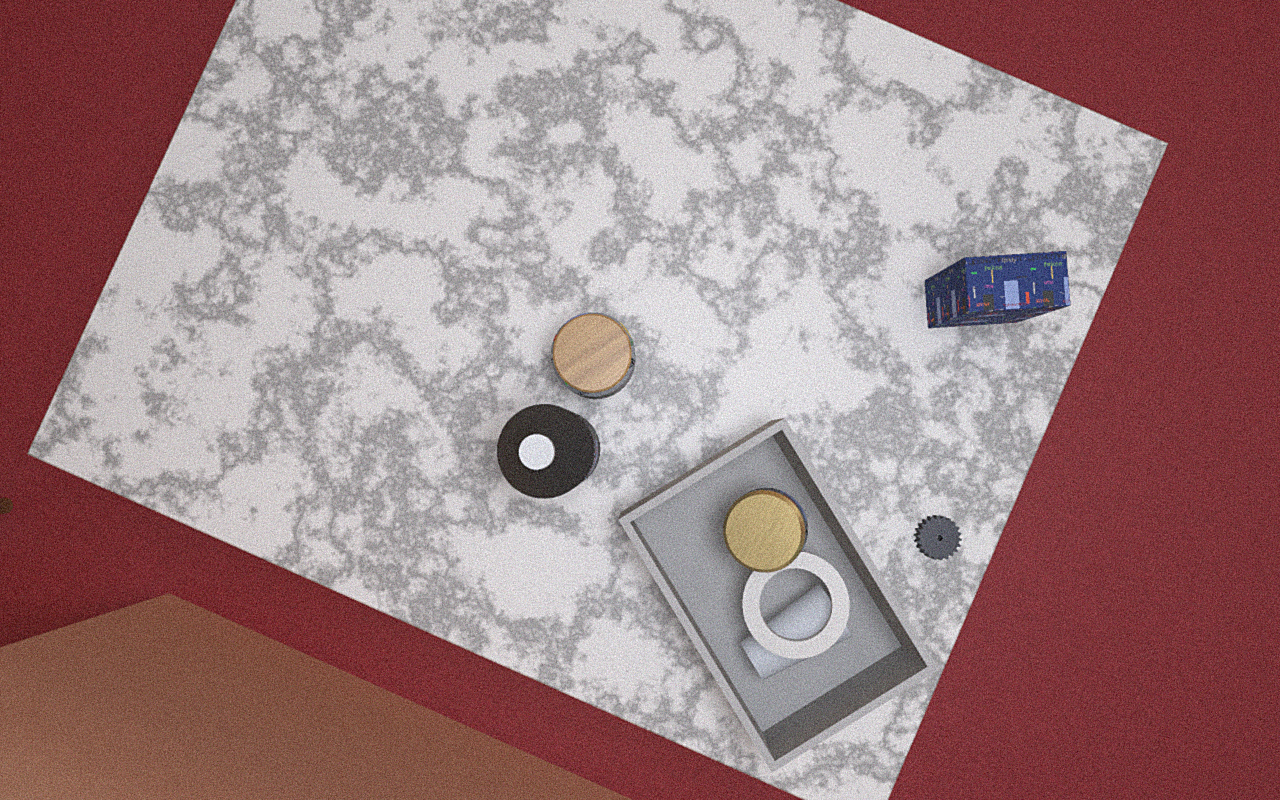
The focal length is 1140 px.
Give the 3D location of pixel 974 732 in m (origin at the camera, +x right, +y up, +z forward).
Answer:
(0.576, -0.572, 1.959)

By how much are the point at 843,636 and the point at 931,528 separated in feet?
0.521

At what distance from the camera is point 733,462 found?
1.284 m

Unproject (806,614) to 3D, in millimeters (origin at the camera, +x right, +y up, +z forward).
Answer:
(178, -230, 1218)

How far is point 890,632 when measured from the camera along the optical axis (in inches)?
50.25

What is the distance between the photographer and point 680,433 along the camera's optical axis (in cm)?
128.8

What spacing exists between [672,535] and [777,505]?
6.50 inches

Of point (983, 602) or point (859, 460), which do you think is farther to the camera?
point (983, 602)

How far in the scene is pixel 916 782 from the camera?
195.6cm

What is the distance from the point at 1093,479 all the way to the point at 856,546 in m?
0.989

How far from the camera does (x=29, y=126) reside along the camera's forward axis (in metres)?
1.998

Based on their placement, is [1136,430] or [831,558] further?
[1136,430]

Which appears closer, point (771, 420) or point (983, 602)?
point (771, 420)

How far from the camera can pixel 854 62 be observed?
130.3cm

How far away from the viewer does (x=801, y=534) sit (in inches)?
45.47

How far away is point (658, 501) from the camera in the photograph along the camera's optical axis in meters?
1.165

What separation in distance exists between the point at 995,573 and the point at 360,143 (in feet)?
4.242
